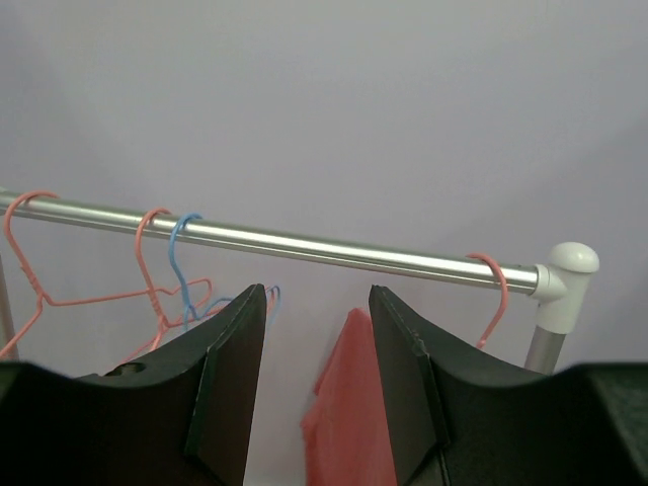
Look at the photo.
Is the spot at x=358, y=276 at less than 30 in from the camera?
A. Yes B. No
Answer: A. Yes
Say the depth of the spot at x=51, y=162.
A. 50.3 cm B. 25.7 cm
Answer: A. 50.3 cm
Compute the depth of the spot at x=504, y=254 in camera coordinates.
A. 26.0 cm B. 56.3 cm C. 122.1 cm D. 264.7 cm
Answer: B. 56.3 cm
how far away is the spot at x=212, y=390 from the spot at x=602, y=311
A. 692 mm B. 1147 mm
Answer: A. 692 mm
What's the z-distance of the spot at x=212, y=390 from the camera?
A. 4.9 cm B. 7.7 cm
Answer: B. 7.7 cm
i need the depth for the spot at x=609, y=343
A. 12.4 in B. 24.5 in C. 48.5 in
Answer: B. 24.5 in
